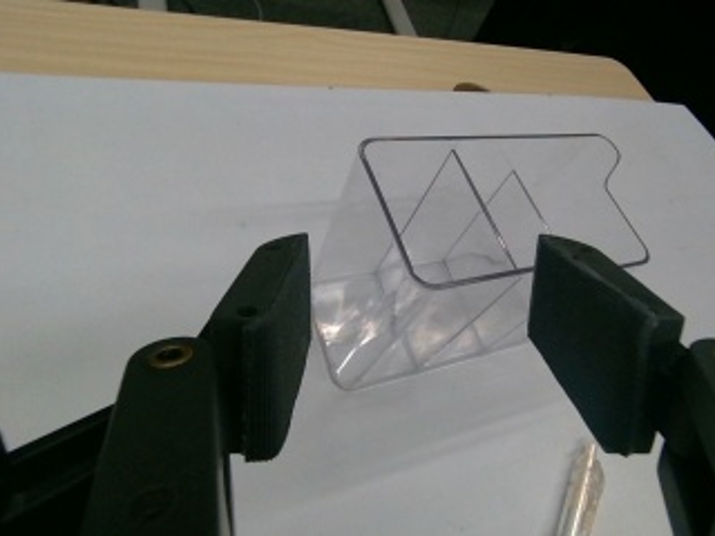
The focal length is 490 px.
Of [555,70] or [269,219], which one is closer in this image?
[269,219]

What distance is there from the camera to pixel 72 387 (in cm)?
20.0

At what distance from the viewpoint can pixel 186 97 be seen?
0.976 ft

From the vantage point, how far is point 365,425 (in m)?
0.222

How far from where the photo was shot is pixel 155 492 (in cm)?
5.1

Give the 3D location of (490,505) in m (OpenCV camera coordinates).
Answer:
(0.061, 0.109, 0.217)

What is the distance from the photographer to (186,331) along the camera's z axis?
0.731 feet

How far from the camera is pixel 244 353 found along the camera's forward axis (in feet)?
0.241

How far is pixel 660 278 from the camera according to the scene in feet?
1.090

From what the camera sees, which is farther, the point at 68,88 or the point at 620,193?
the point at 620,193

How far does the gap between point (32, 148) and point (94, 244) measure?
65 mm

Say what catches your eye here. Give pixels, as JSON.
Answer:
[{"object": "clear organizer", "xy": [472, 251]}]

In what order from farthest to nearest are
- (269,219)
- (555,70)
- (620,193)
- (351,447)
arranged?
(555,70), (620,193), (269,219), (351,447)

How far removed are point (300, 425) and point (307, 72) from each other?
26.9 cm

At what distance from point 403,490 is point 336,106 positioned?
24.1 centimetres

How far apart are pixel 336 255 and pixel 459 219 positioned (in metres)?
0.068

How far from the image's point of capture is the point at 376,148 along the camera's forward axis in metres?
0.173

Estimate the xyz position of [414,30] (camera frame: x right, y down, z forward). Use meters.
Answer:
(0.186, -0.774, 1.562)
